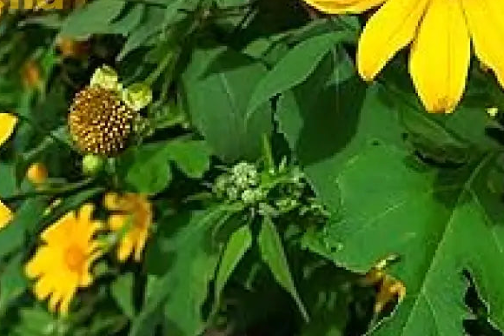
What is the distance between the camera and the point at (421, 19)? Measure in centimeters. About 56.3cm.
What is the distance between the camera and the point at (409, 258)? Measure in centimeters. About 56.4cm.
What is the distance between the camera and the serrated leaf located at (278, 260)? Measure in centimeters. About 62.1cm.
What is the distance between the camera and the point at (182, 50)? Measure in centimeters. About 65.8cm.
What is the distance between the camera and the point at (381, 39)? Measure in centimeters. About 55.0cm.
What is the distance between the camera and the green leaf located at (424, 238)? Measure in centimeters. About 56.9cm.
